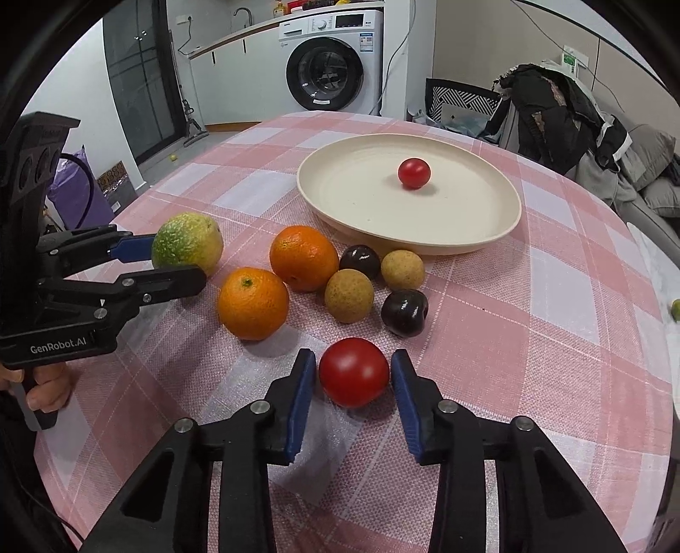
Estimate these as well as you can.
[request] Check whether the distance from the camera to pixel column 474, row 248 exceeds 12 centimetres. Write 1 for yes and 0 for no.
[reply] 1
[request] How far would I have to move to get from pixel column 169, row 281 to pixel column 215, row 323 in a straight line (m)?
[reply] 0.046 metres.
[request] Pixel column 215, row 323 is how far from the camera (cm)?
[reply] 16.4 centimetres.
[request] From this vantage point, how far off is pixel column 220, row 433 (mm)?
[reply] 69 millimetres.
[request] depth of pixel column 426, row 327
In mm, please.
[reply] 159 millimetres.
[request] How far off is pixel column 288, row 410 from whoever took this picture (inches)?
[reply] 3.2 inches.
